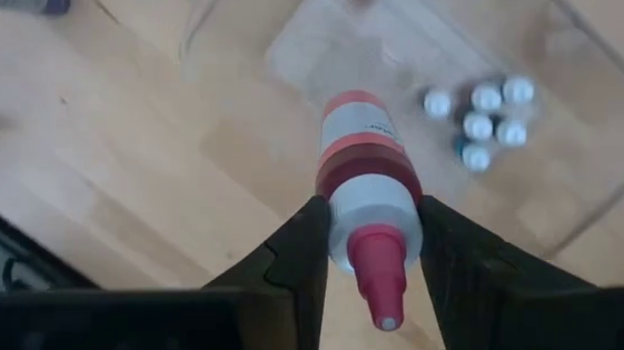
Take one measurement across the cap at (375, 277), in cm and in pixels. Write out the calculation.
True span ≈ 1.2 cm
Endpoints: (356, 277), (405, 277)
Span in the image = 405 - 356 = 49 px
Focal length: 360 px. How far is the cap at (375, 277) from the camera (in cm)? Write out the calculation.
Depth = focal length · true span / span in the image = 360 · 1.2 / 49 = 8.8 cm
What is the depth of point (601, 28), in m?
0.269
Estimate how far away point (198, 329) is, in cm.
3.6
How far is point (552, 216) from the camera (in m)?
0.309
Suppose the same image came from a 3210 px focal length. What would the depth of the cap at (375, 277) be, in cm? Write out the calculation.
Depth = focal length · true span / span in the image = 3210 · 1.2 / 49 = 78.6 cm
